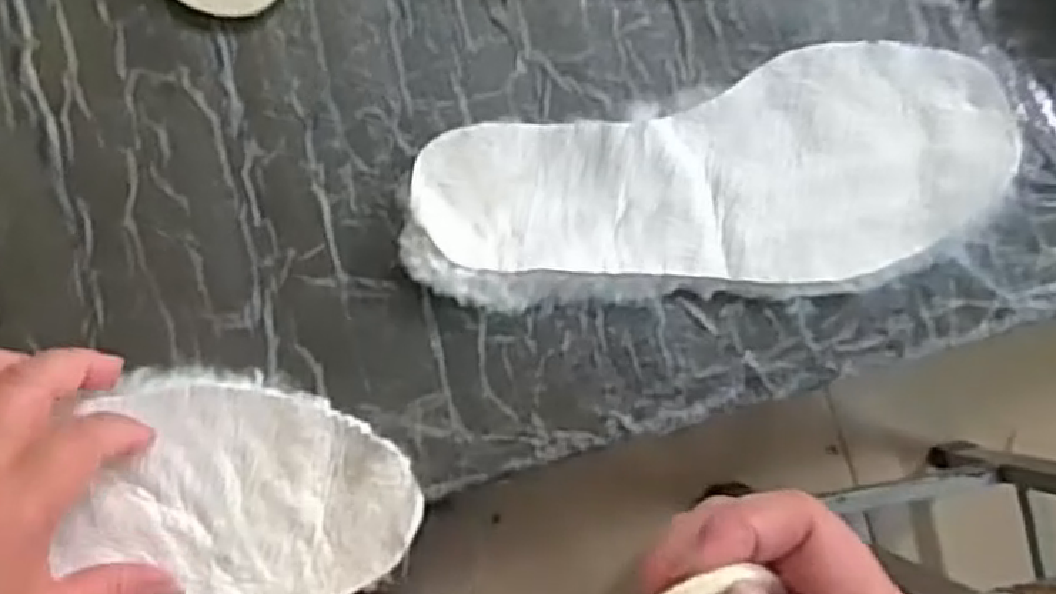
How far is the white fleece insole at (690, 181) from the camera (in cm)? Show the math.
Edges: (404, 206), (1021, 152)
Physical span ≈ 26.3 cm
Span in the image = sqrt((1021 - 404)^2 + (206 - 152)^2) = 619 px
Focal length ≈ 1080 px
Distance = focal length * physical span / span in the image = 1080 * 26.3 / 619 = 45.9 cm
